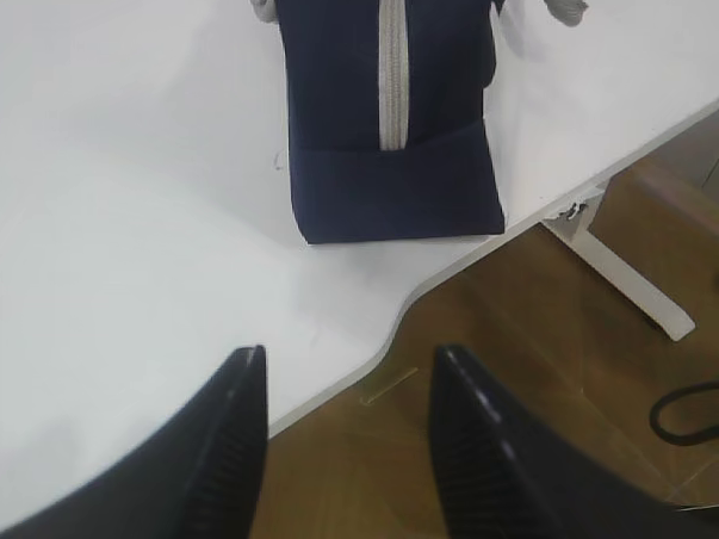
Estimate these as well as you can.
Q1. How far ahead of your fingertips is the zipper located at x=394, y=35, counting only the way the gripper faces?
A1. The zipper located at x=394, y=35 is 191 mm ahead.

Q2. What is the lateral distance, with direction, from the gripper tips to the zipper located at x=394, y=35?
A2. 23 mm to the right.

Q3. vertical offset of the zipper located at x=394, y=35 from the tool axis in the gripper frame?
A3. 60 mm up.

